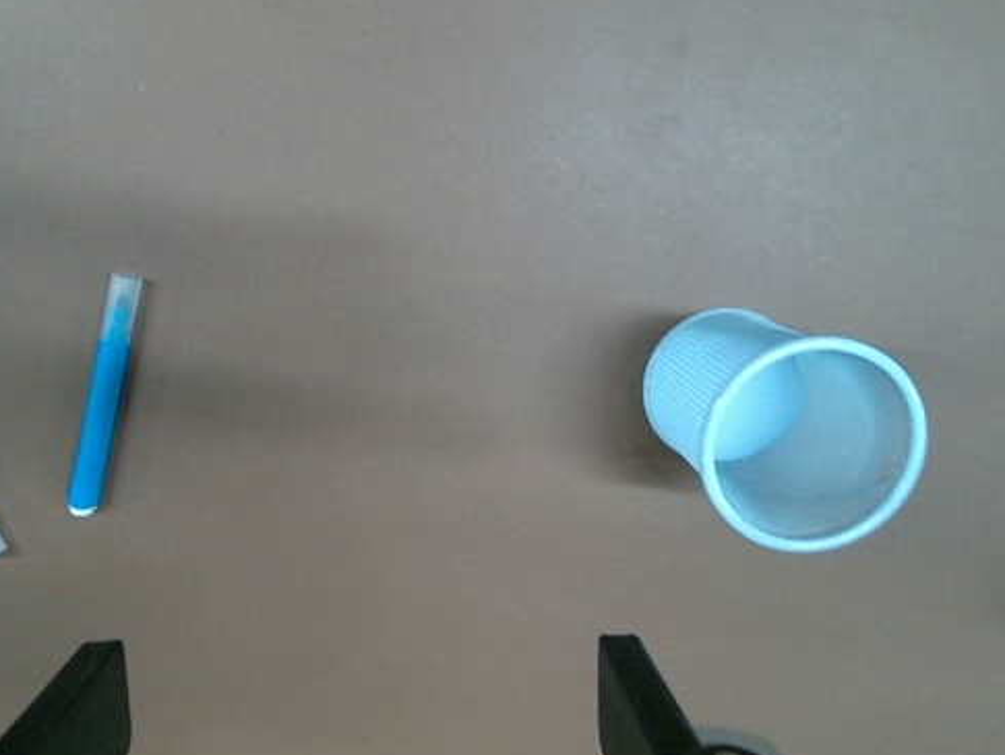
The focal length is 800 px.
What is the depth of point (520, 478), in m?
0.424
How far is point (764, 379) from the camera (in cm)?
40.1
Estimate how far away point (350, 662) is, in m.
0.451
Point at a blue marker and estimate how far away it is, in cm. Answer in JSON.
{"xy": [125, 288], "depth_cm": 40.6}
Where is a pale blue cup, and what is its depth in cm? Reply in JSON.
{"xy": [799, 429], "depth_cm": 39.8}
